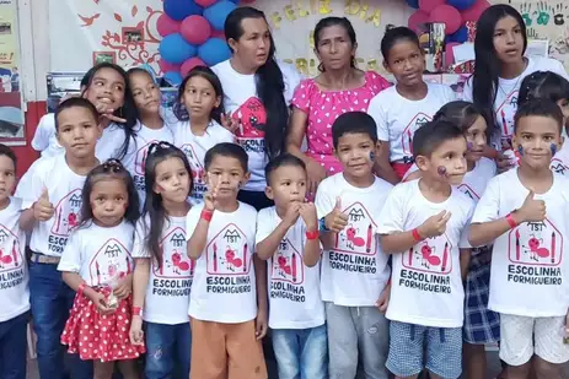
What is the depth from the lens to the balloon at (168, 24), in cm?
428.5
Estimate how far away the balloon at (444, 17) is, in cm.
410.2
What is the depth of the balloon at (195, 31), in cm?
410.9
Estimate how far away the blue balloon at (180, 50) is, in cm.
418.8
